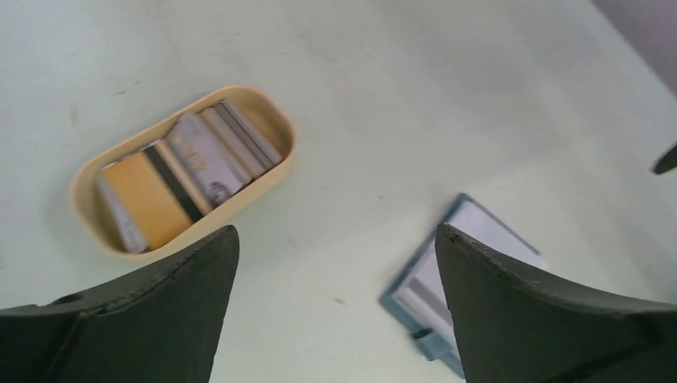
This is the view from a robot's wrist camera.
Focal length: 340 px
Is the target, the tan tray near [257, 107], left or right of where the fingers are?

Left

